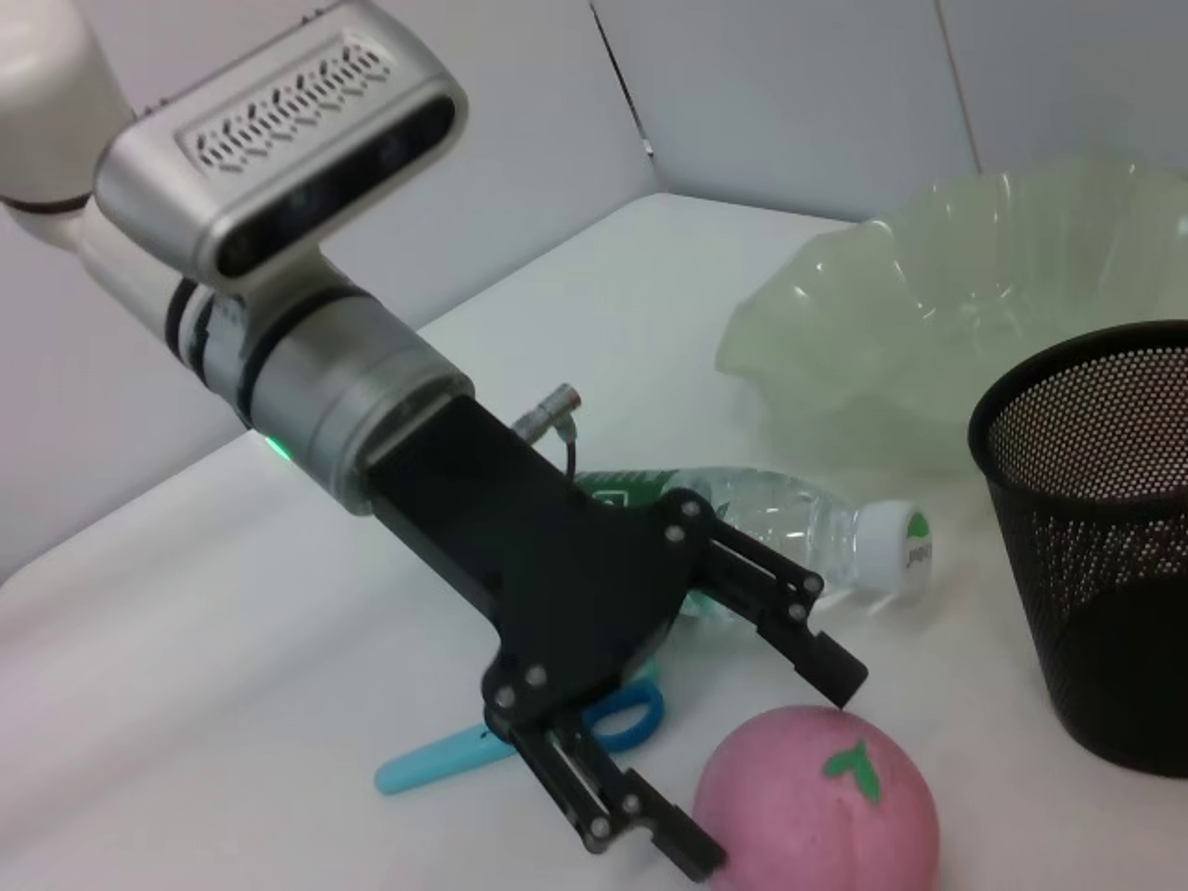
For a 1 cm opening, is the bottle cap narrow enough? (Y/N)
N

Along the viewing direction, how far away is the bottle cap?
I'd say 39.3 cm.

